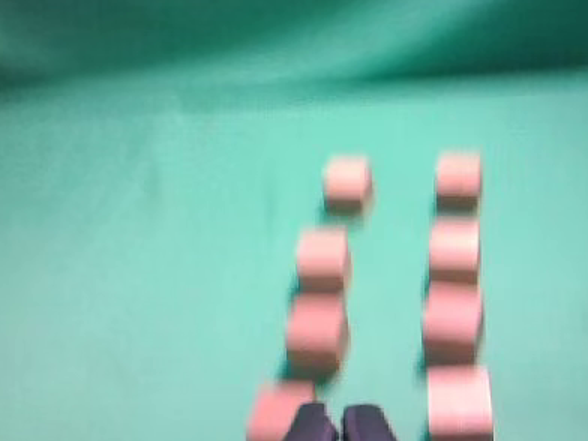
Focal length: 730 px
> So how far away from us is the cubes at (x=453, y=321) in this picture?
38.9 cm
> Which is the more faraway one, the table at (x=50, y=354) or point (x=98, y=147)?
point (x=98, y=147)
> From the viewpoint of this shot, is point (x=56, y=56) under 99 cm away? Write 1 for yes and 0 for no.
1
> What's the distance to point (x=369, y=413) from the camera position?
10.9 cm
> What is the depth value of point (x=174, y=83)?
72.9 cm
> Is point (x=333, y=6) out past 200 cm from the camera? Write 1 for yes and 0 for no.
0
